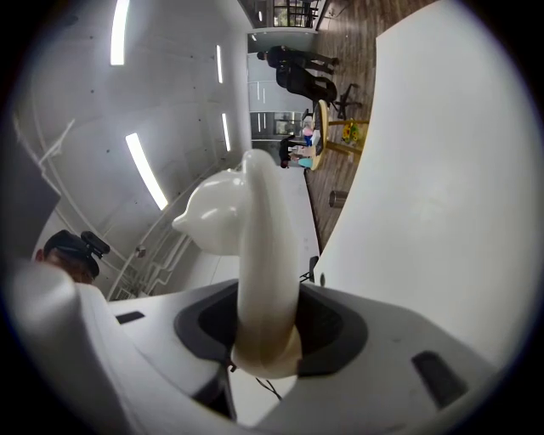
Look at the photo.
Which one is less deep in the scene, the spot at column 202, row 136 or the spot at column 176, row 126? Use a full sentence. -> In this photo, of the spot at column 202, row 136 and the spot at column 176, row 126, the one closer to the camera is the spot at column 176, row 126.
How far from the camera would you say the spot at column 182, row 172 is in m? Use a full sentence. -> The spot at column 182, row 172 is at a depth of 3.13 metres.
Note to self: check how much farther the spot at column 194, row 189 is from the camera than the spot at column 319, row 224. Report lengths in m. Use a full sentence. -> How much farther the spot at column 194, row 189 is than the spot at column 319, row 224 from the camera: 0.54 metres.
Depth estimate for the spot at column 252, row 225, please. Report lengths in m. Use a full sentence. -> The spot at column 252, row 225 has a depth from the camera of 0.07 metres.
